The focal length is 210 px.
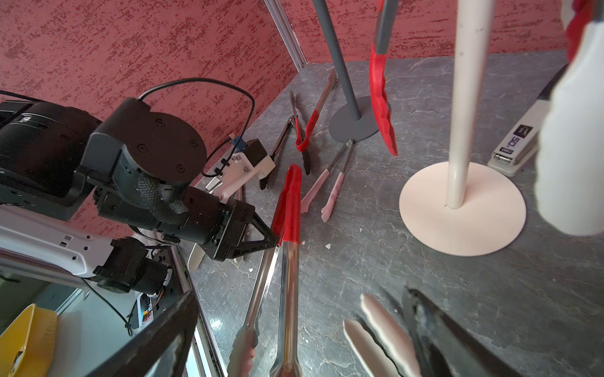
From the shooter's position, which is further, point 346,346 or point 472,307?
point 346,346

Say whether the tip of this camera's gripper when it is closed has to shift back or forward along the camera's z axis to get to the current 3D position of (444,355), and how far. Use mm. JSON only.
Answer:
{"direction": "back", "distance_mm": 24}

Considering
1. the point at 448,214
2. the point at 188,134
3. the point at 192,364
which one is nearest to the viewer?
the point at 188,134

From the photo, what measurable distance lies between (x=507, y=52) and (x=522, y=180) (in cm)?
27.4

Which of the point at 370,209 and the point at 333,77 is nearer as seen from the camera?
the point at 370,209

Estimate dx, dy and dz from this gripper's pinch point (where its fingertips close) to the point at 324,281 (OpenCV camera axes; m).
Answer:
(0.041, 0.089, 0.233)

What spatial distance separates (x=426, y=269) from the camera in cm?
27.5

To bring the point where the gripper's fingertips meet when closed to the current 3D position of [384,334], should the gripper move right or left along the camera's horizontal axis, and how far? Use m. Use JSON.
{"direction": "right", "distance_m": 0.103}

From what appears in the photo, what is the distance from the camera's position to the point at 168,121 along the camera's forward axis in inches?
6.84

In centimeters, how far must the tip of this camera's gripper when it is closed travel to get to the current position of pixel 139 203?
16.1

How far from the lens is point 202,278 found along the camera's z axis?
45.6cm

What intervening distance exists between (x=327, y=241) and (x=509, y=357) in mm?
230

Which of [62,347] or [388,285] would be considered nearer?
[388,285]

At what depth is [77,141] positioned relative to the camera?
0.18 metres

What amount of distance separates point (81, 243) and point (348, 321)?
444 millimetres

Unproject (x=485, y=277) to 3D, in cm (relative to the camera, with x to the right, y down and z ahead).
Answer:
(21.6, 10.0, 24.3)

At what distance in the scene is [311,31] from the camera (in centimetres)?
71.6

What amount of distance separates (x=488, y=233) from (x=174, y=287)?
1.877ft

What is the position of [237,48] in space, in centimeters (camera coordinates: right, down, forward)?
(-20.3, -42.8, 71.3)

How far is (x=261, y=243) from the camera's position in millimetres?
302

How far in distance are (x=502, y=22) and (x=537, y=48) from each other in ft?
0.24

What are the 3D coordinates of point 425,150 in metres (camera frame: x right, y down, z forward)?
(0.221, -0.056, 0.369)

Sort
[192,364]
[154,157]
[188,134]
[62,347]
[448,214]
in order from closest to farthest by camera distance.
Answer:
[154,157]
[188,134]
[448,214]
[192,364]
[62,347]

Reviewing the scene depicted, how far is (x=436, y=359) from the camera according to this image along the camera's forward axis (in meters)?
0.08

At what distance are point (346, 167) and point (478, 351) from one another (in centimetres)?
37.9

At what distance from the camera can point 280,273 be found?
37.3 centimetres

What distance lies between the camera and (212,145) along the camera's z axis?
771mm
